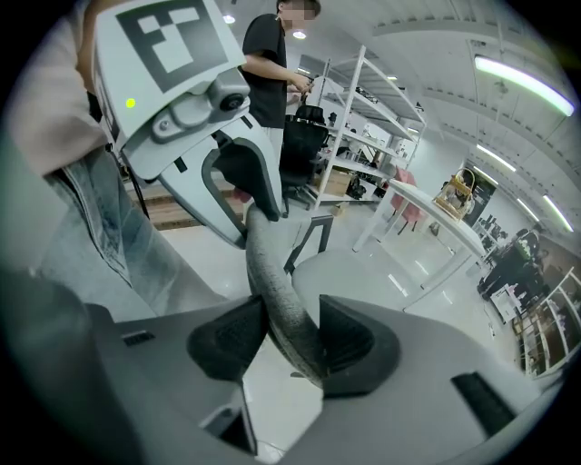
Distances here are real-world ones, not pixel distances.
What is the direct line distance between point (234, 262) and point (372, 209)?
Answer:
I get 2.427 metres.
What is the distance between the camera and point (182, 163)?
Answer:
Its depth is about 0.076 metres.
Tell which is farther away: point (228, 117) or point (372, 209).
Answer:
Point (372, 209), I'd say.
Point (340, 151) or point (234, 262), which one's closer?
Answer:
Point (234, 262), it seems.
How far does the camera sit from point (269, 202)?
Answer:
About 0.144 metres from the camera.
